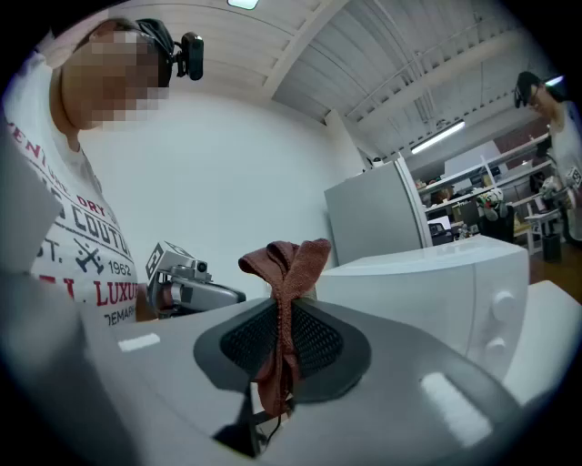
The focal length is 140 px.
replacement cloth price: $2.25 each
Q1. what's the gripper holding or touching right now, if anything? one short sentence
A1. It appears to be holding a bunched reddish-brown cloth.

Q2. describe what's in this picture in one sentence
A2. A wide-angle wrist view shows a reddish-brown cloth at the gripper, a person in a printed white shirt and head-worn gear on the left, a white appliance-like object, and shelves in the background.

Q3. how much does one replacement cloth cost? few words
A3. $2.25 each

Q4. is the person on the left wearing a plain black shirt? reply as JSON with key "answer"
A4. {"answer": "no"}

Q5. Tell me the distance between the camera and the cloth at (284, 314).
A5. The camera depth at the cloth at (284, 314) is 9.6 centimetres.

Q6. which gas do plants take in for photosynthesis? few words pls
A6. Carbon dioxide

